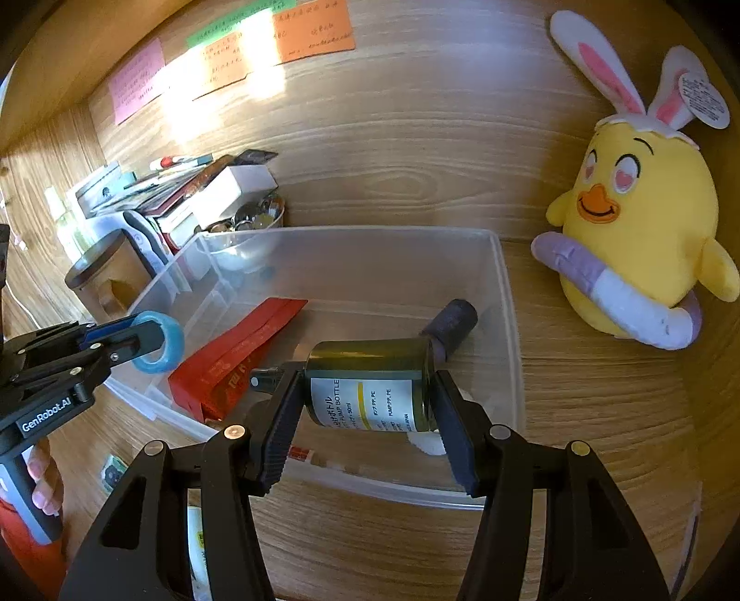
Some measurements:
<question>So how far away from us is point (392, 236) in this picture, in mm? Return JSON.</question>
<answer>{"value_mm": 190}</answer>
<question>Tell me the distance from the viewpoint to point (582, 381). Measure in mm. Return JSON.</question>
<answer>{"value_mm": 158}</answer>
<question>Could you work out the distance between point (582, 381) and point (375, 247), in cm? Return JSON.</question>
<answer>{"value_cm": 18.3}</answer>
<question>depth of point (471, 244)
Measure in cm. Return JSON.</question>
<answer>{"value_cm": 17.8}</answer>
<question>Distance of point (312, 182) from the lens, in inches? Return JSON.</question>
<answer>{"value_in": 11.6}</answer>
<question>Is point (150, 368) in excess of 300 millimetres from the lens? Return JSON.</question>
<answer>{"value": false}</answer>
